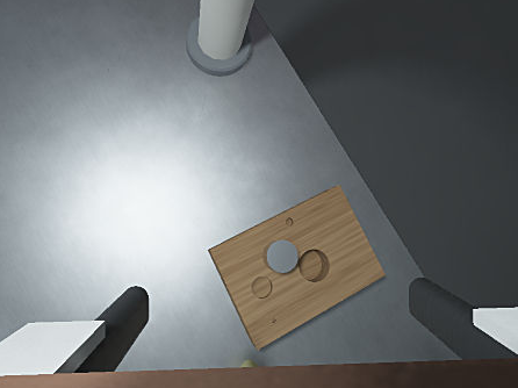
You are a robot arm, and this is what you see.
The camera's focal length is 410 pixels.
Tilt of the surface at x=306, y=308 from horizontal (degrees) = 0
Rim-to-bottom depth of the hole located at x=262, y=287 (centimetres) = 1
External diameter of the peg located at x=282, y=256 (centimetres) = 4
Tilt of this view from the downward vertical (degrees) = 13
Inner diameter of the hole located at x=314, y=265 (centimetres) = 4
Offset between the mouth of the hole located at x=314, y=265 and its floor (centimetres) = 3
